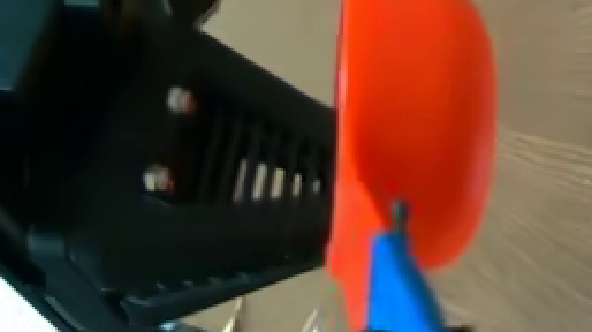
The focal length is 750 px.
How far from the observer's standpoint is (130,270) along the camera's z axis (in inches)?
6.24

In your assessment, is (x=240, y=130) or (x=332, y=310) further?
(x=332, y=310)

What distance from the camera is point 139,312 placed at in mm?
174

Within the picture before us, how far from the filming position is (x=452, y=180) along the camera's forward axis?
0.128m

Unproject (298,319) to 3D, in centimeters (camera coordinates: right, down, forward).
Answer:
(0.2, 20.5, 100.8)

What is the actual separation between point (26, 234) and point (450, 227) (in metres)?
0.087

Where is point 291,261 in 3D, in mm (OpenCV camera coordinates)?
(-1, 22, 170)

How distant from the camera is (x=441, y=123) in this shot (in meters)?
0.126

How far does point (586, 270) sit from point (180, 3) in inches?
15.67

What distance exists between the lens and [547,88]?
65.0 cm

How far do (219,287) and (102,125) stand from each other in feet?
0.149

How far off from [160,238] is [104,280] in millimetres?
16

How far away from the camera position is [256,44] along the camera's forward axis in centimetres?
93.8

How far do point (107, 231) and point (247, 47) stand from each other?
31.55 inches

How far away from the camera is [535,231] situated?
0.588 meters

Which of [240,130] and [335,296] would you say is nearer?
[240,130]

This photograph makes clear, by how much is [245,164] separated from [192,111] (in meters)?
0.018

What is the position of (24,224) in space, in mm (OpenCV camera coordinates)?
(-57, 12, 156)

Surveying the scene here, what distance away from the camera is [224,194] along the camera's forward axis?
0.576 feet

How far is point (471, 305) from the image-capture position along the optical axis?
2.101ft
